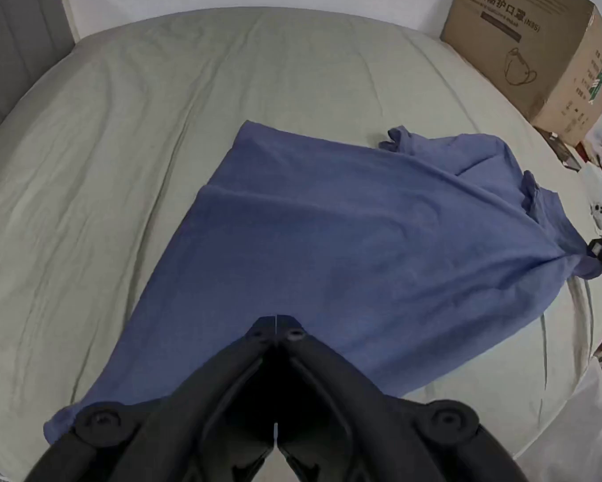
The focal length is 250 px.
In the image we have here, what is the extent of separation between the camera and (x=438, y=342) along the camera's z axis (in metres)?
0.19

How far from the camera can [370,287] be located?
206 millimetres

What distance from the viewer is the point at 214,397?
0.06 m

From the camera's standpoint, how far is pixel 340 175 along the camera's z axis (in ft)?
0.84

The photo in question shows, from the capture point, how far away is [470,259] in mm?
230

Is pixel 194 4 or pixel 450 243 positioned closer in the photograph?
pixel 450 243

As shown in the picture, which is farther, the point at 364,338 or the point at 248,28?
the point at 248,28

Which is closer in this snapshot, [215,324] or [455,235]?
[215,324]

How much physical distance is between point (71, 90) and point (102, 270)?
1.456 ft

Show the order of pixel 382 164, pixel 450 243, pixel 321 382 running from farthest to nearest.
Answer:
1. pixel 382 164
2. pixel 450 243
3. pixel 321 382

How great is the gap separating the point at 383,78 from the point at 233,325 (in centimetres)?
48.0

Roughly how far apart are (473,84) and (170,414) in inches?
33.47

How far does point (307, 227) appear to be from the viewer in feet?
0.73

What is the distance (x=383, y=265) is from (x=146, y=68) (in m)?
0.51

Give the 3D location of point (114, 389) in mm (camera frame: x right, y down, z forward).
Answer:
(-139, 122, 139)

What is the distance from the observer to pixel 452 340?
0.19m

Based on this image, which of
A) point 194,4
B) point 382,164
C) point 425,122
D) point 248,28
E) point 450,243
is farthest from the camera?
point 194,4

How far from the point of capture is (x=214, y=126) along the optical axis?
27.7 cm

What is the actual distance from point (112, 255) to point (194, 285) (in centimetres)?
9.0

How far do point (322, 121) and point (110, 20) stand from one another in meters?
0.94

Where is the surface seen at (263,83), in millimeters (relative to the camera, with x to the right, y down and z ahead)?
(-53, -242, 334)

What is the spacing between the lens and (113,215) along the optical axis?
0.676 ft

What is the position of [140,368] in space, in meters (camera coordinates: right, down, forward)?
(-0.119, 0.102, 0.152)
